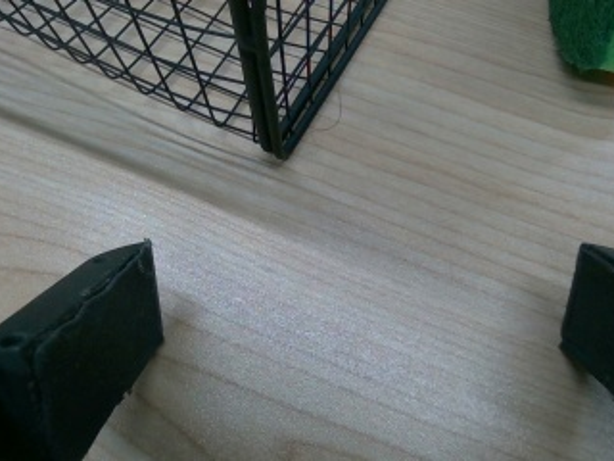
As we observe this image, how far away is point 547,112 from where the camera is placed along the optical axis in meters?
0.12

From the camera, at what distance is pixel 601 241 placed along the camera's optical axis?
10.3cm

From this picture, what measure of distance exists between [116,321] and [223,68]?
9.3cm

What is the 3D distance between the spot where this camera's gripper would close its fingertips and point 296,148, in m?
0.04

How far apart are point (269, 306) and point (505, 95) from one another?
0.10 m

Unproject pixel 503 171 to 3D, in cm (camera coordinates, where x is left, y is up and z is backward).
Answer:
(-5.5, 1.6, -11.3)

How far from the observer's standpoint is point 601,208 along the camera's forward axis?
0.11 metres

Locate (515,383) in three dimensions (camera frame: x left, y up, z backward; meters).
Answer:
(-0.046, -0.033, -0.089)

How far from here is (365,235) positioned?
107 millimetres

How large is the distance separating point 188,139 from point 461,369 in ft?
0.31

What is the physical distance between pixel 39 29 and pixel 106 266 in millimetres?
120

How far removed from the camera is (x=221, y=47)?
5.44 inches

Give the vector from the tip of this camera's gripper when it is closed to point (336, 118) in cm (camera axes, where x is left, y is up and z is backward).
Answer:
(0.4, 4.0, -1.2)

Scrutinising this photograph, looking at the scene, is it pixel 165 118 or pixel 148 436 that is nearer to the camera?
pixel 148 436

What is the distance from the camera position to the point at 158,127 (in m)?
0.12

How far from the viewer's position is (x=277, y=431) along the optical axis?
0.286ft

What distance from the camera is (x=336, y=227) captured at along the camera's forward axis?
10.8 centimetres

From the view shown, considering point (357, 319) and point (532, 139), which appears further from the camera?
point (532, 139)

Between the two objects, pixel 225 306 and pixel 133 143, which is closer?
pixel 225 306

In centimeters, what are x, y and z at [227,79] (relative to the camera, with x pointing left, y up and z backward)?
(2.3, 4.3, -12.0)

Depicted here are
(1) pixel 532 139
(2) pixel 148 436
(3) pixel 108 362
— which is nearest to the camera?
(3) pixel 108 362

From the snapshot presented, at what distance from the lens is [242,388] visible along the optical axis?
0.300 ft

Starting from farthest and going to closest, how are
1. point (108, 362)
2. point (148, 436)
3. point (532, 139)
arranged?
point (532, 139)
point (148, 436)
point (108, 362)

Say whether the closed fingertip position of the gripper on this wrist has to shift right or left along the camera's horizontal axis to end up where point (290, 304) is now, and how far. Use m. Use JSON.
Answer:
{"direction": "left", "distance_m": 0.017}

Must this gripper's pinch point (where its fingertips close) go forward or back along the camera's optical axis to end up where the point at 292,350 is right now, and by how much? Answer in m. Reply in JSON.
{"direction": "back", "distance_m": 0.017}

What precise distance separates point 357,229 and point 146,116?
7.3 centimetres
